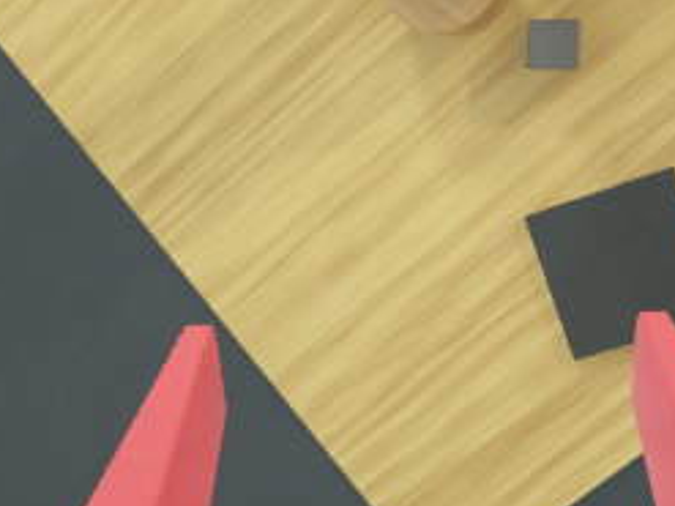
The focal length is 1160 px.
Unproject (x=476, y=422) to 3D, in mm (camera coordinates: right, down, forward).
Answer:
(56, 69, 468)

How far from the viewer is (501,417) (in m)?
0.465

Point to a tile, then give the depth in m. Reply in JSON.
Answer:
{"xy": [624, 261], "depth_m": 0.440}

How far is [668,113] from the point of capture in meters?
0.432

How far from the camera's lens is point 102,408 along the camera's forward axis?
0.517 m

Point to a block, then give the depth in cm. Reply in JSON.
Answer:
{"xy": [553, 45], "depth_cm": 42.3}

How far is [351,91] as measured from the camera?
0.465 metres

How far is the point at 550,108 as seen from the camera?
0.444 meters

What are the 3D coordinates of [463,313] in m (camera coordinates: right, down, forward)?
(0.050, 0.024, 0.464)

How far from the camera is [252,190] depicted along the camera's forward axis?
0.482m

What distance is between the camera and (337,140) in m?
0.469

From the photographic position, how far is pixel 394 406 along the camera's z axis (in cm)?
47.7
